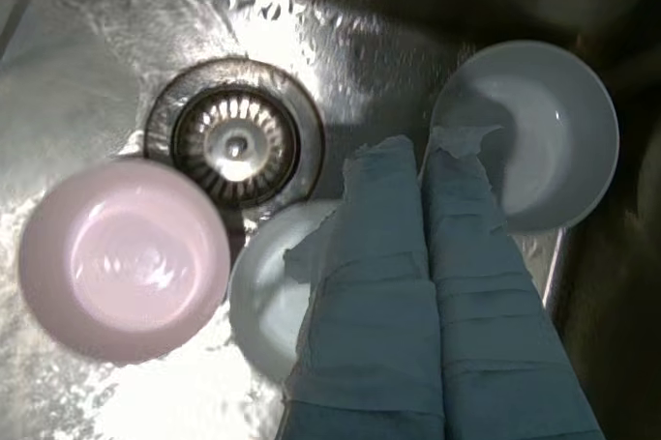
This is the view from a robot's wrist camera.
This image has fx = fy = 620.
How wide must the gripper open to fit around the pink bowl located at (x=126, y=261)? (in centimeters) 13.3 cm
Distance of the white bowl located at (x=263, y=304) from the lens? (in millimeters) 411 mm
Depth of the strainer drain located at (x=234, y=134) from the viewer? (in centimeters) 42.2 cm
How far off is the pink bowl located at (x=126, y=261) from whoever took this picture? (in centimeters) 40.5 cm
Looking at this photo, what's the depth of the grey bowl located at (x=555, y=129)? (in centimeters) 42.9 cm
